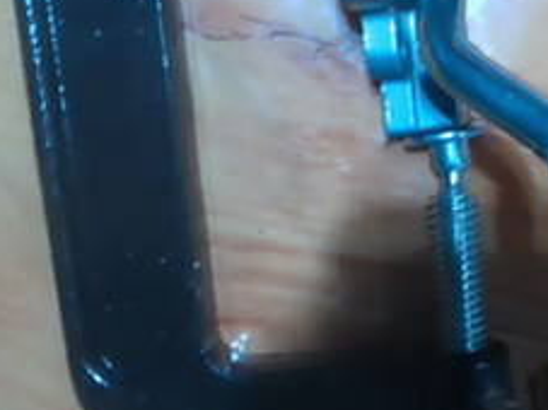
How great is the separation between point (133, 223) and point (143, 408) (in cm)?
5.8

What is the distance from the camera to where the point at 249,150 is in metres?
0.35

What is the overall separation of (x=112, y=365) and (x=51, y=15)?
10.7cm

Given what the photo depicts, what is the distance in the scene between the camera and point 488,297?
1.126 feet

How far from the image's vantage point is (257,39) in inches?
13.40

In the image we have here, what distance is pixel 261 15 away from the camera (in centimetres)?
33.9

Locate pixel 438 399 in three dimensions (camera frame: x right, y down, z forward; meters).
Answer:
(0.051, 0.061, 0.340)

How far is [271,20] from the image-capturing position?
0.34m

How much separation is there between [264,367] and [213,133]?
0.246 ft

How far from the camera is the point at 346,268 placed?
13.68 inches

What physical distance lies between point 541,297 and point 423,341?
0.04m

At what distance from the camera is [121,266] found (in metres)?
0.34

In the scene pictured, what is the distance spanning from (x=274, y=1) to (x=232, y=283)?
90 millimetres

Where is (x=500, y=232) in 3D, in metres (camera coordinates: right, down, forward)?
(0.072, 0.009, 0.341)

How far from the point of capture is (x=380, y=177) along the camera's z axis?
0.34m

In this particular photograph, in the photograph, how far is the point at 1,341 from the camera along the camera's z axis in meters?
0.36

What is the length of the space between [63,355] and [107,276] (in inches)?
1.35

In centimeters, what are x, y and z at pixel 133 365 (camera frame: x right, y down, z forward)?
(-4.2, 4.9, 34.6)
